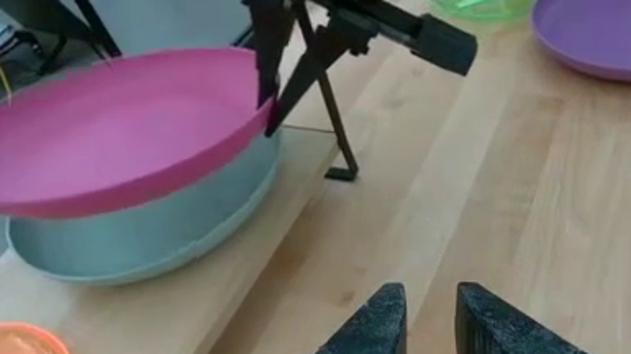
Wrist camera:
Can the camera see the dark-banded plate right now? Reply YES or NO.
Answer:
NO
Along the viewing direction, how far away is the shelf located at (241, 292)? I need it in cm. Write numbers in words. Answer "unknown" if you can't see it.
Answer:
thirty-three centimetres
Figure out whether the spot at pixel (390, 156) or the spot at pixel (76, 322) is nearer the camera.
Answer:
the spot at pixel (76, 322)
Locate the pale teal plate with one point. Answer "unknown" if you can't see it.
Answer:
(145, 235)
